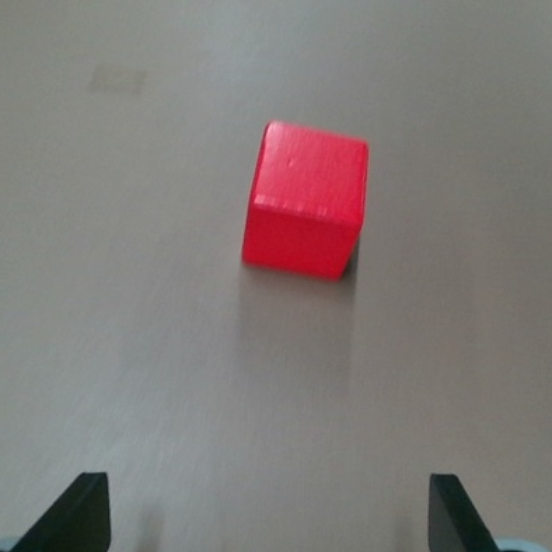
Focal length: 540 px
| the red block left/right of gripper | right |
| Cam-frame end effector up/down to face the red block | up |
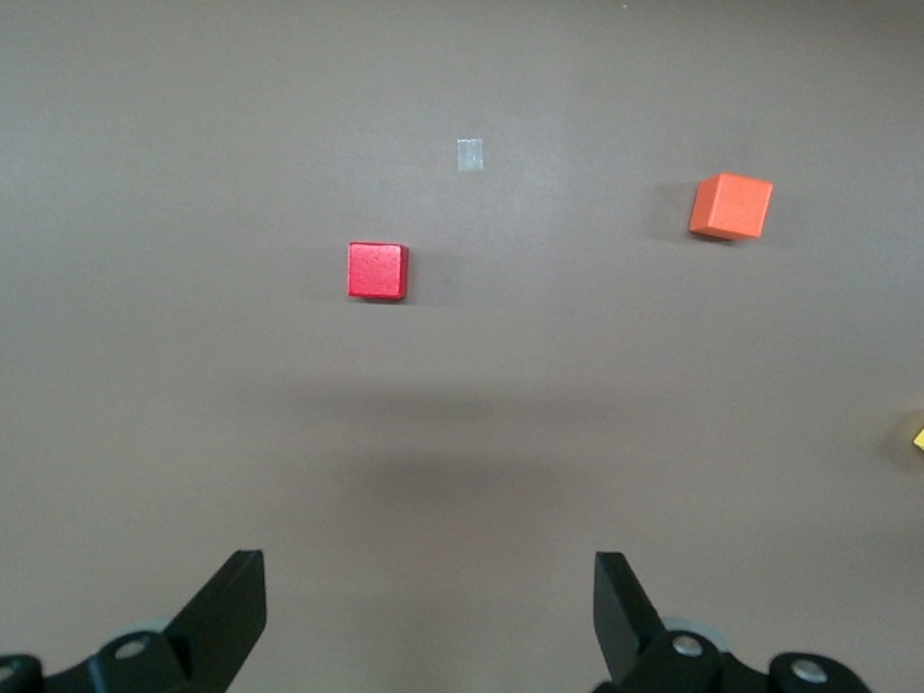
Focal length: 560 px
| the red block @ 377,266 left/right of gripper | left |
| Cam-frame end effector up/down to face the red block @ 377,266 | up |
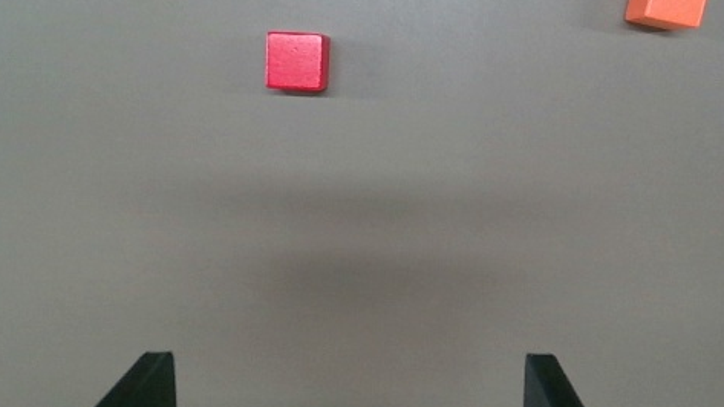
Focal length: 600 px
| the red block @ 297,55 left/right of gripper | left |
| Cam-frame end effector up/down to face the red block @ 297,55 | up |
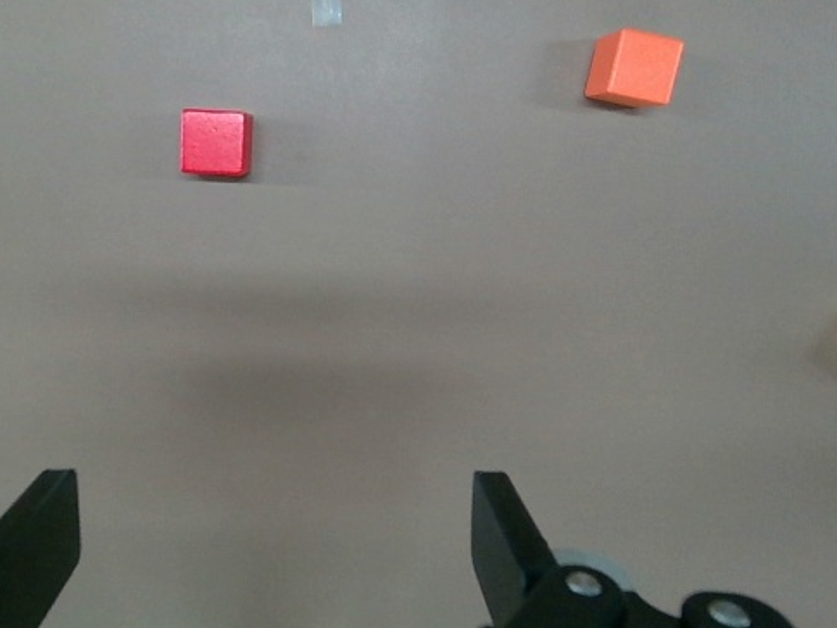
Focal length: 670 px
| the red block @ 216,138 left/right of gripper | left |
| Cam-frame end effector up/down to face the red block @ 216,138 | up |
